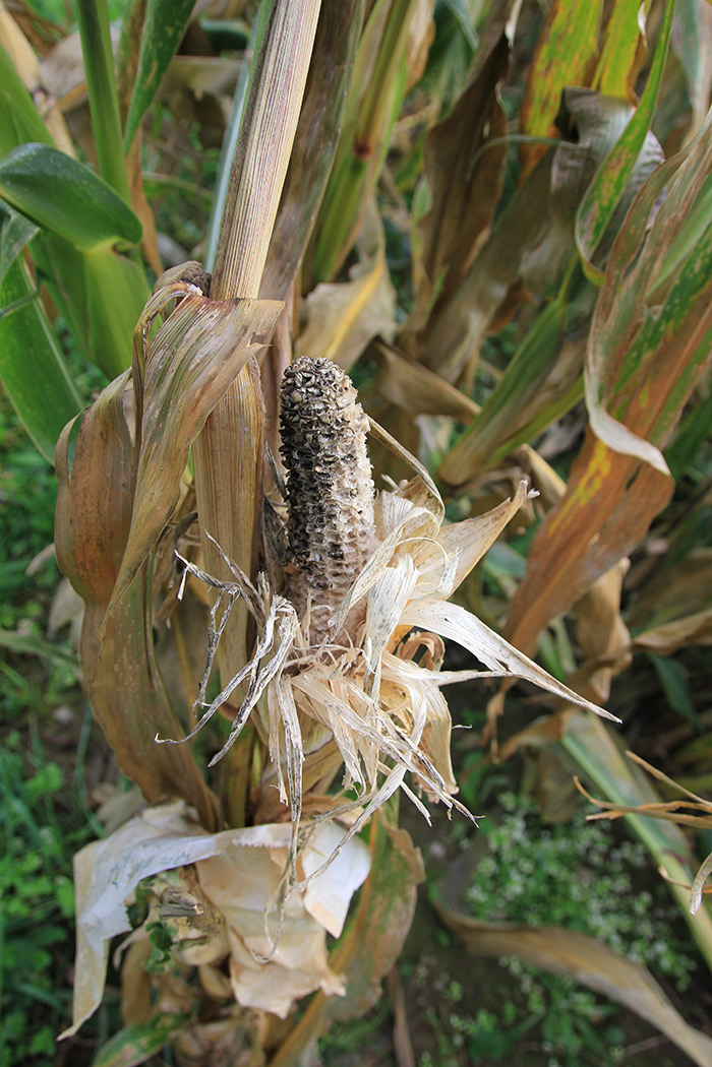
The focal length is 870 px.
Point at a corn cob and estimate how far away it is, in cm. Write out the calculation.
Location: (324, 487)
Edge pixels: (320, 361), (324, 632)
Apparent size = √((324 - 320)² + (632 - 361)²) = 271 px
Actual size ≈ 13.0 cm
Distance from the camera = focal length · actual size / apparent size = 870 · 13.0 / 271 = 41.7 cm
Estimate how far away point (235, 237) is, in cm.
39.1
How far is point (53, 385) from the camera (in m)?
0.571
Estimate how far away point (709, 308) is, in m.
0.597
